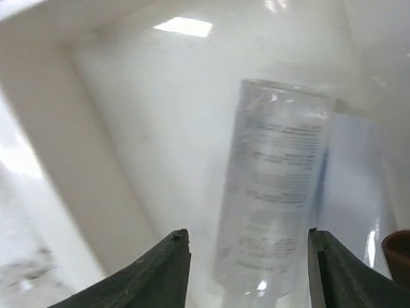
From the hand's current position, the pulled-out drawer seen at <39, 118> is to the left.
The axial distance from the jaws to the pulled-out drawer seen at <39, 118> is 35mm.
